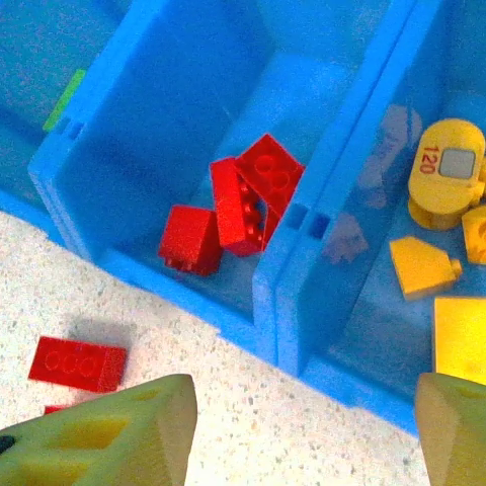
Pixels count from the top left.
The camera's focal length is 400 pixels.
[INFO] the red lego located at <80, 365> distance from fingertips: 25 centimetres.
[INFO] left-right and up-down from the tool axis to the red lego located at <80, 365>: Left by 16 centimetres, then down by 13 centimetres.
